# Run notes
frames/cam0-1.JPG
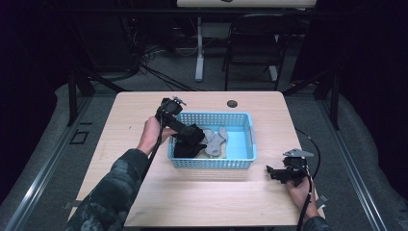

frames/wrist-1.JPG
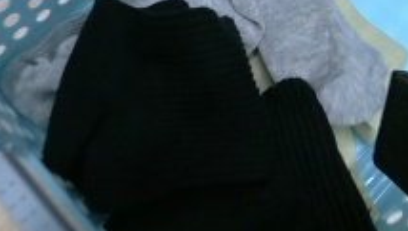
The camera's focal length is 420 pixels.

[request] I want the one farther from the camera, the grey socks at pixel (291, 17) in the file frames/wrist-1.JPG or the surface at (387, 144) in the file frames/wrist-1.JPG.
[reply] grey socks at pixel (291, 17) in the file frames/wrist-1.JPG
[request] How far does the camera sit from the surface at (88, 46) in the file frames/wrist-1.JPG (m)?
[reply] 0.175
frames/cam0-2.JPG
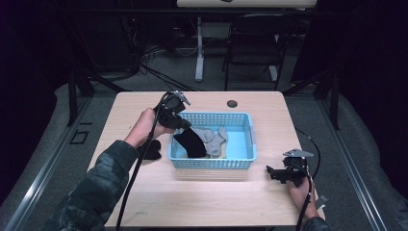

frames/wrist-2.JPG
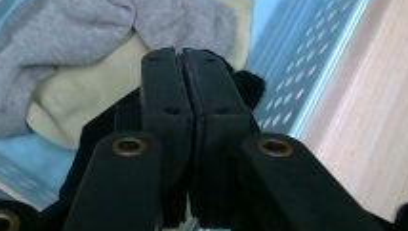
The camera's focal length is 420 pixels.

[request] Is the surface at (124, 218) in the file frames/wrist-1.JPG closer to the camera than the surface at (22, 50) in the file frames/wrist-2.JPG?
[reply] Yes.
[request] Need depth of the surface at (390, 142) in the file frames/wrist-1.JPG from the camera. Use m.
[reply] 0.097
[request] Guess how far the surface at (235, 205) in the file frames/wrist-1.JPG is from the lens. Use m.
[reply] 0.178
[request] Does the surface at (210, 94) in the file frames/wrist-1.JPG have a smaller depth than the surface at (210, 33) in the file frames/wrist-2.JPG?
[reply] Yes.
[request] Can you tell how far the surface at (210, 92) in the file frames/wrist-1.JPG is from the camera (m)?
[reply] 0.169
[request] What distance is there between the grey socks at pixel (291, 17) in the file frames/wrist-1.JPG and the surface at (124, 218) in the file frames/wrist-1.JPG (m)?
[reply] 0.139
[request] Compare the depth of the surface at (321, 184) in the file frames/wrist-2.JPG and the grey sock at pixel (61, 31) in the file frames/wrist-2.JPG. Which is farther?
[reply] grey sock at pixel (61, 31) in the file frames/wrist-2.JPG
